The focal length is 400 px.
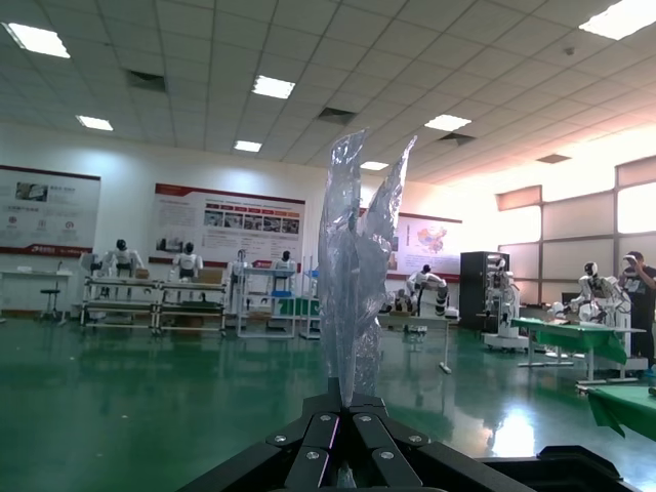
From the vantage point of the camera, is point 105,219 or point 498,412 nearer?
point 498,412

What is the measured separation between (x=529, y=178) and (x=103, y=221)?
339.70 inches

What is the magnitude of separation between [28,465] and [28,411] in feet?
3.030

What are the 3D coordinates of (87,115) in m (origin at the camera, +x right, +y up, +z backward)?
(-4.032, 2.189, -6.753)

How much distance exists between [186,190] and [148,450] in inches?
245.36

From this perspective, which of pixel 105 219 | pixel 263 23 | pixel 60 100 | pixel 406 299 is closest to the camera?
pixel 263 23

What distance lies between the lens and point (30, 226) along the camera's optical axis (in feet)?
22.884

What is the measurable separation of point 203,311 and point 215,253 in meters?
1.541

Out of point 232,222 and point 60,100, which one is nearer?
point 60,100

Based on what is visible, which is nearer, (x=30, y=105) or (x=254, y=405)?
(x=254, y=405)

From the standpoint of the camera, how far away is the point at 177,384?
3758 millimetres

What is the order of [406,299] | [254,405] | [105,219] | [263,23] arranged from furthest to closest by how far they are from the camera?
[105,219] > [406,299] > [263,23] > [254,405]

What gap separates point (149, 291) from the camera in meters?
6.772

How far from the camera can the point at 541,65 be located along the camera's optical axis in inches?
190.15

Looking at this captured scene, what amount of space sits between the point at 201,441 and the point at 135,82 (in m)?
5.056

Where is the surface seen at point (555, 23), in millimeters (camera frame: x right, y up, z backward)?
(2379, 2293, -4117)

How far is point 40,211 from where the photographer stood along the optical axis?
23.196 ft

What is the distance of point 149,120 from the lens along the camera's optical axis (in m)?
6.873

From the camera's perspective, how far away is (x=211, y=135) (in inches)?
291.51

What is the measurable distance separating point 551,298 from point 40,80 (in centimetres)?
942.7

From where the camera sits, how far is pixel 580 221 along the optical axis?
25.156 feet

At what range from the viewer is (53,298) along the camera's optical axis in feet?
22.357

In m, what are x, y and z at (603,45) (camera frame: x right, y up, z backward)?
(3.085, 2.207, -4.414)
